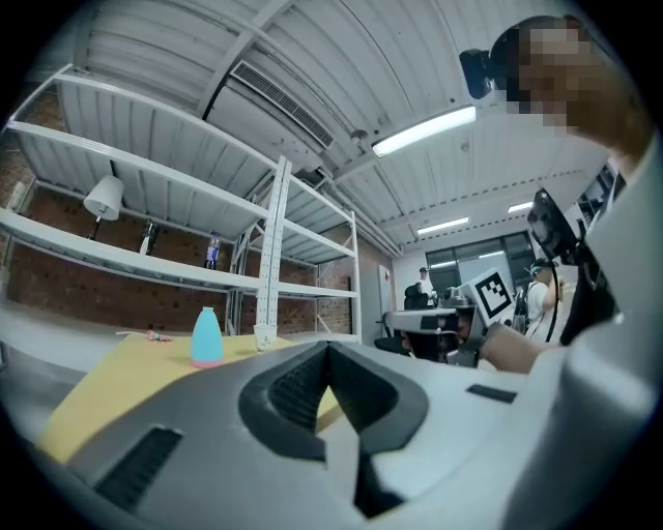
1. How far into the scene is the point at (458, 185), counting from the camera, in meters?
2.26 m, roughly.
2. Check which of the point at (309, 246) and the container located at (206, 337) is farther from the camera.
The point at (309, 246) is farther.
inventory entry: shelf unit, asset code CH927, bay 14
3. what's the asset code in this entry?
CH927
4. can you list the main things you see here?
there's a teal bottle-shaped object, a yellow tabletop, metal shelves, a small white lamp, a black-and-white marker and a few people.
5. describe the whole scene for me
it's an indoor workspace with a corrugated ceiling, strip lights and a brick wall behind tall metal shelving. a dark-jawed gripper is in the foreground, near a table with a few things on it. people and equipment are visible over on the right.
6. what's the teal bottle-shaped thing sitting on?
the yellow tabletop
